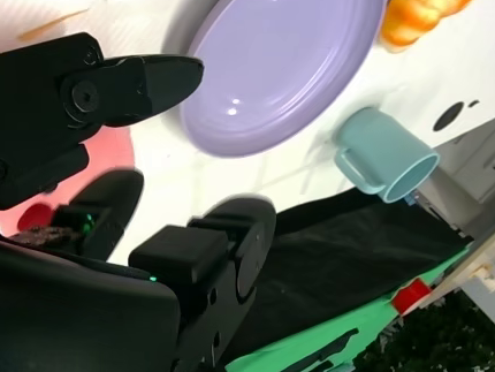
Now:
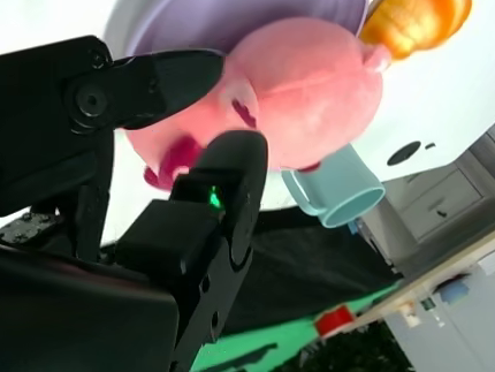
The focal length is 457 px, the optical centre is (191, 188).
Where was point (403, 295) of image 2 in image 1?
[476, 259]
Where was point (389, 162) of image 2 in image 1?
[435, 128]
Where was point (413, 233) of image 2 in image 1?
[473, 193]
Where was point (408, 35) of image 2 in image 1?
[431, 6]
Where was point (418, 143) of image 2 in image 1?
[461, 103]
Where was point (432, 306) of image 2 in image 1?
out of view
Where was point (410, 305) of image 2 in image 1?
[485, 269]
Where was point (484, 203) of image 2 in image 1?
out of view
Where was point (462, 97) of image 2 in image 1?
out of view
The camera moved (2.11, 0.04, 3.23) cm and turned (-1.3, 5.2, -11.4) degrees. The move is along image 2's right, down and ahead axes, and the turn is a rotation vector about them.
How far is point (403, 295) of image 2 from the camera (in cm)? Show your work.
Match in image 1: (476, 259)
Lens distortion: small
Corrected for the turn = (476, 259) rotated by (1.3, -5.2, 11.4) degrees = (403, 293)
Shift in y = 293 − 295 = -2 px, too small to triangulate
Depth ≈ 211.3 cm
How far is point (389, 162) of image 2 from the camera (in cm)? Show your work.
Match in image 1: (435, 128)
Lens distortion: small
Corrected for the turn = (435, 128) rotated by (1.3, -5.2, 11.4) degrees = (392, 164)
Shift in x = 392 − 389 = 3 px, too small to triangulate
Depth ≈ 69.2 cm
